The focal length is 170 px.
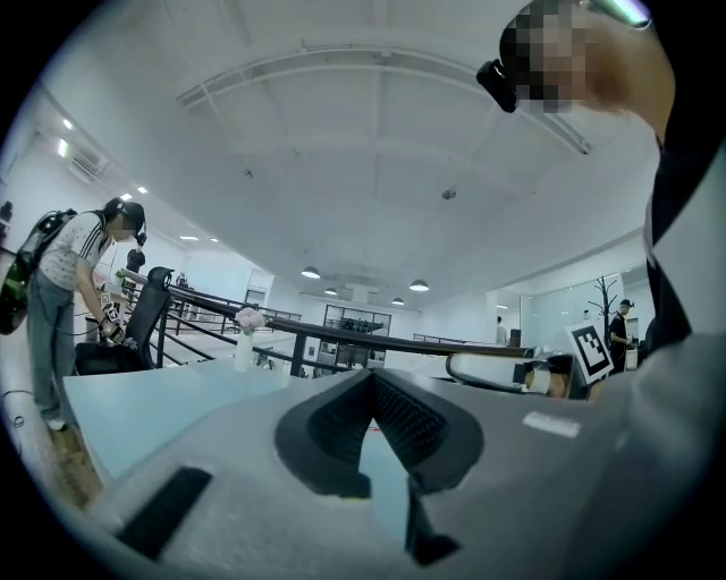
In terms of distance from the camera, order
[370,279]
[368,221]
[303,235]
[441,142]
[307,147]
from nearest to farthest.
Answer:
1. [441,142]
2. [307,147]
3. [368,221]
4. [303,235]
5. [370,279]

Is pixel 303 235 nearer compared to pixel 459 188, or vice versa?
pixel 459 188

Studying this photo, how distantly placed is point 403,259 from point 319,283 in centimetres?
378.5

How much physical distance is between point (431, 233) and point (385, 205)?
4.702 ft

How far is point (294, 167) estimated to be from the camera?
282.4cm

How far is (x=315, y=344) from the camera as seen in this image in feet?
23.16

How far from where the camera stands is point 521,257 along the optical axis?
276.9cm

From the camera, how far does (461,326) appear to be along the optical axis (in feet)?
15.32

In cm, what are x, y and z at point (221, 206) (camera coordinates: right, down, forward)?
(-291.5, -161.1, 266.2)

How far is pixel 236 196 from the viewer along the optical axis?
2855mm

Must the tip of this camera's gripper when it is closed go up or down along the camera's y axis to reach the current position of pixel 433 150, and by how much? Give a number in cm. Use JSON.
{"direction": "up", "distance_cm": 225.5}

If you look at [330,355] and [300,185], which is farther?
[330,355]

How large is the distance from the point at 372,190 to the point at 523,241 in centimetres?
326.3

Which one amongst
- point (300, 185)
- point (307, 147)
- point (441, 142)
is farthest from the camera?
point (300, 185)

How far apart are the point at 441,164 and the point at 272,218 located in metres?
4.07

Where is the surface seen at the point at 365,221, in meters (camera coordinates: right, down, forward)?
(-0.026, -1.642, 4.159)

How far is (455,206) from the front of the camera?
3.22 metres

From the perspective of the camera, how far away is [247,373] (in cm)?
62.8

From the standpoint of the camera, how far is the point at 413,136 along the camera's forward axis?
209.5 cm

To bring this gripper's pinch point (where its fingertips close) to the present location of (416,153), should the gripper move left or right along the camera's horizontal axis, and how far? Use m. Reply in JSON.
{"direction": "right", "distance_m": 0.814}

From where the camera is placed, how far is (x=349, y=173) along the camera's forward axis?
9.646ft

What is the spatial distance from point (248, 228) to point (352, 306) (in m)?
4.96

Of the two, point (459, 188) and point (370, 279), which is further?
point (370, 279)

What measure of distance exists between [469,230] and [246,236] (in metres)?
5.38

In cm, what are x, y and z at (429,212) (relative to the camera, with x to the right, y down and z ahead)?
(138.5, -165.2, 352.0)

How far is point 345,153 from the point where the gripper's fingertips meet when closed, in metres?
3.42

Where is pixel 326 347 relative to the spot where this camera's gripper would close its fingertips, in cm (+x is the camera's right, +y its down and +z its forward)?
(-179.2, 261.2, 707.7)
